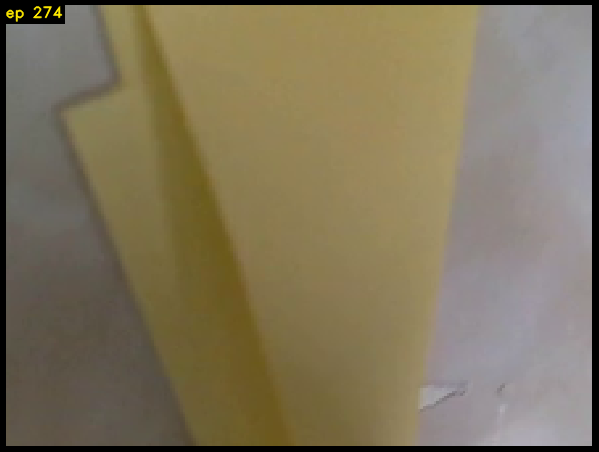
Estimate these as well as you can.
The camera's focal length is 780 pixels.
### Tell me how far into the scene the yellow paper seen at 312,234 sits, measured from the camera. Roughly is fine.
4 inches

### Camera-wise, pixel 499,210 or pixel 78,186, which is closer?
Pixel 78,186

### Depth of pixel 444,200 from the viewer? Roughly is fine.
4 inches

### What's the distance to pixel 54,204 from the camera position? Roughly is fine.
3 inches

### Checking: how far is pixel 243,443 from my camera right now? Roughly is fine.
4 inches

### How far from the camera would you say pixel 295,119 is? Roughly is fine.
4 inches

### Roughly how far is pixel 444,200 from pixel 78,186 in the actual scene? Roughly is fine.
2 inches

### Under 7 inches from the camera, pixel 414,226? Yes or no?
Yes

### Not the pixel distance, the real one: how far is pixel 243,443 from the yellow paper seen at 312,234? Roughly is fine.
1 inch

